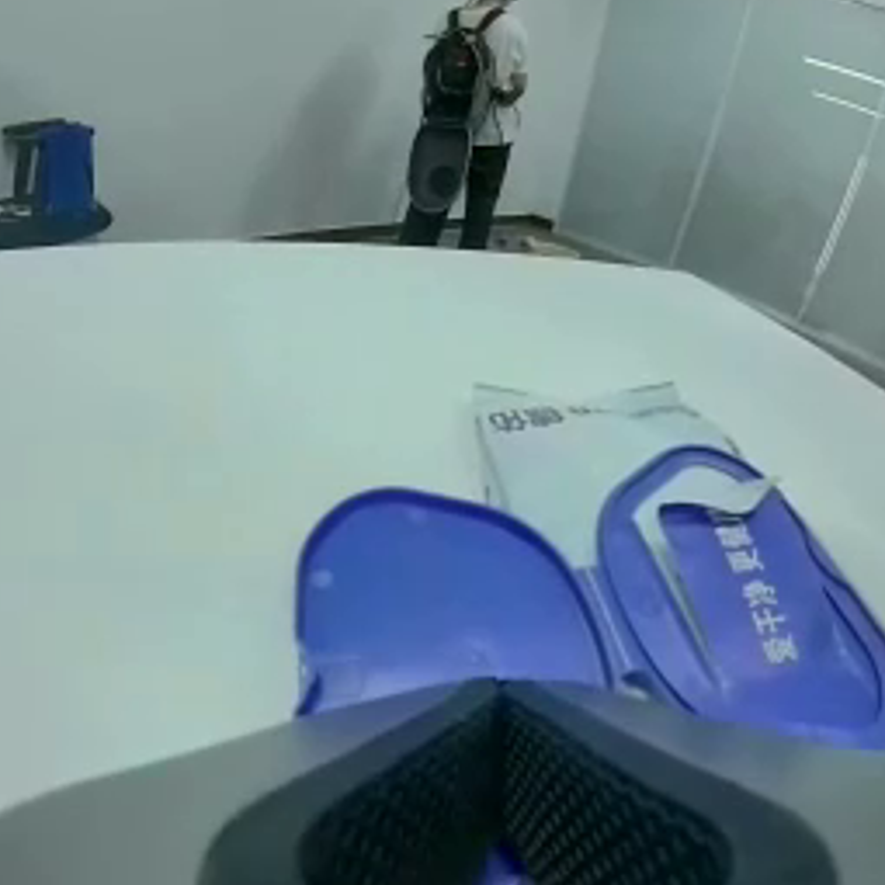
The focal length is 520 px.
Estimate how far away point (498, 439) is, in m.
0.200
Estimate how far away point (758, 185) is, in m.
3.468
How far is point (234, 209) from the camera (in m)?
2.426
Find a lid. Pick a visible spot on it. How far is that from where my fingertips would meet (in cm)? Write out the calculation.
Where the fingertips would meet: at (532, 676), depth ~ 11.0 cm
Lid: at (421, 584), depth ~ 14.2 cm
Forward = object depth - fingertip depth = 14.2 - 11.0 = 3.2 cm
Right of the fingertips ~ -2.9 cm
Down from the fingertips ~ -1.2 cm
Distance = sqrt(forward**2 + right**2 + down**2) = sqrt(3.2**2 + (-2.9)**2 + (-1.2)**2) = 4.5 cm
